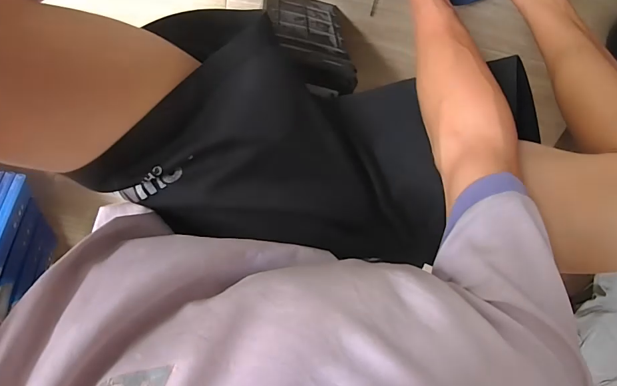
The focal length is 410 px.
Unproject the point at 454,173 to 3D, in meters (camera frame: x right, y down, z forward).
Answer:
(0.124, -0.014, 0.331)

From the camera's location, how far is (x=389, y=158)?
1.450ft

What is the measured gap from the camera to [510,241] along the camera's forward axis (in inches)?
10.44

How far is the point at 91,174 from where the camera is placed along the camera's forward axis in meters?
0.31

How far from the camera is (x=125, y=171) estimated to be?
0.31 m

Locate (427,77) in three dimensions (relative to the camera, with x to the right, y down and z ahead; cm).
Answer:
(12.4, -11.5, 39.4)

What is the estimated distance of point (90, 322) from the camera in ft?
0.64

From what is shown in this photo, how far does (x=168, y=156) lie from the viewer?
317 millimetres

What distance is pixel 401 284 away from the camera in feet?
0.86

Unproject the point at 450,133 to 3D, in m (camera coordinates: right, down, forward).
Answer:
(0.128, -0.050, 0.349)

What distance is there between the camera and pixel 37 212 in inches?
29.86

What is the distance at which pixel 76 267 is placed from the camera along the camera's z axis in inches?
9.09
